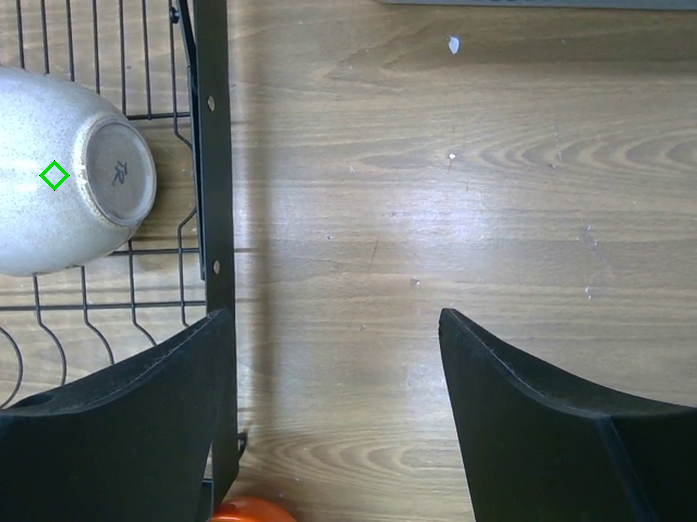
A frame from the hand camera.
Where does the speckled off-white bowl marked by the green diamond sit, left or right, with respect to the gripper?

Left.

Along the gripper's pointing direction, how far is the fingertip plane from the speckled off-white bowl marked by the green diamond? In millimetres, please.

Roughly 80 millimetres.

